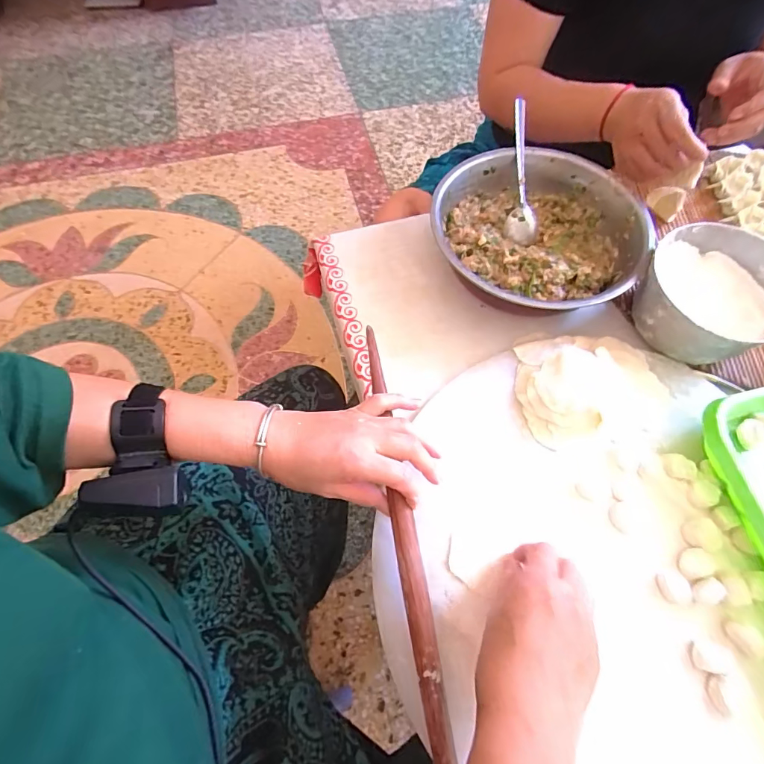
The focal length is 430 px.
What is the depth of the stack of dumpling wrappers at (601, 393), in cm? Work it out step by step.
Opposite edges: (514, 393), (669, 393)
Real span parallel to the image plane ≈ 16.1 cm
Span in the image = 669 − 514 = 155 px
Distance = focal length × real span ÷ span in the image = 430 × 16.1 ÷ 155 = 44.7 cm
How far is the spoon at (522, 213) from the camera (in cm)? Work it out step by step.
Opposite edges: (520, 97), (520, 244)
Real span parallel to the image plane ≈ 18.6 cm
Span in the image = 244 − 97 = 147 px
Distance = focal length × real span ÷ span in the image = 430 × 18.6 ÷ 147 = 54.4 cm
